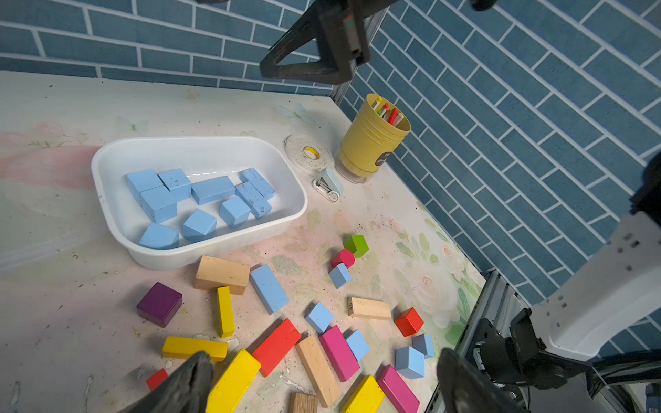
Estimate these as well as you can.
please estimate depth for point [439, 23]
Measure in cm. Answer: 58.9 cm.
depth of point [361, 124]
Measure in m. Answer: 0.479 m.
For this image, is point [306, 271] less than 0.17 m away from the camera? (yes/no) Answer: No.
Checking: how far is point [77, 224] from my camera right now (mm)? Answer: 267 mm.
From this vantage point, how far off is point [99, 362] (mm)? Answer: 217 mm.
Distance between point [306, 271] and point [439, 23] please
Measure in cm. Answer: 67.1 cm.
